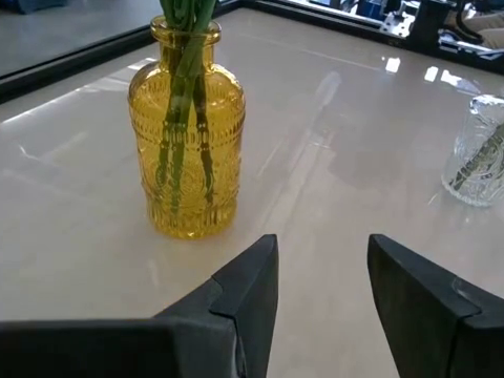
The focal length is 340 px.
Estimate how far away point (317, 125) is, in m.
0.376
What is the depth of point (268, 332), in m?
0.086
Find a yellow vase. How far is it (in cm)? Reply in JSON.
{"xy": [186, 137], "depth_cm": 18.7}
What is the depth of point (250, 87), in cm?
42.1
